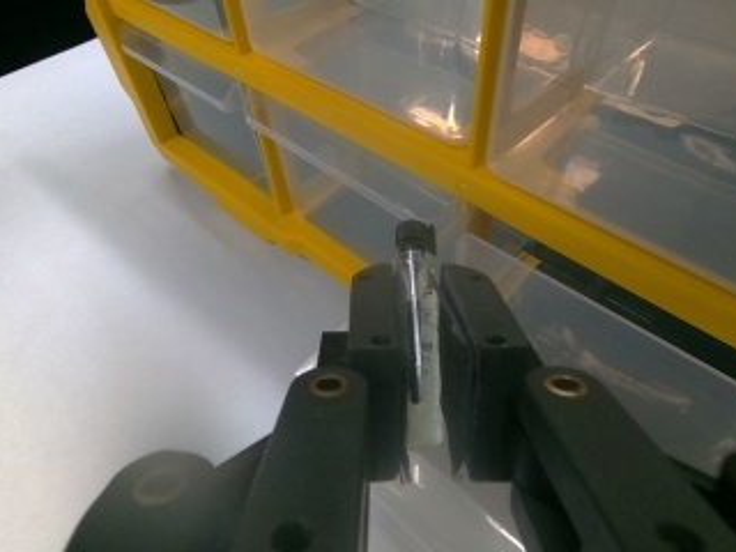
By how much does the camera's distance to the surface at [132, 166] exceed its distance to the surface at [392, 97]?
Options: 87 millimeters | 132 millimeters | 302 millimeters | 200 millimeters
200 millimeters
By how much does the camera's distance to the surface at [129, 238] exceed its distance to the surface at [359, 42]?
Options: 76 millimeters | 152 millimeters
152 millimeters
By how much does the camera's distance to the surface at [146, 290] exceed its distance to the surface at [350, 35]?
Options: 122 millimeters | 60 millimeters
122 millimeters
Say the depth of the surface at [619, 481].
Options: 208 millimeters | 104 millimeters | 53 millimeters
53 millimeters
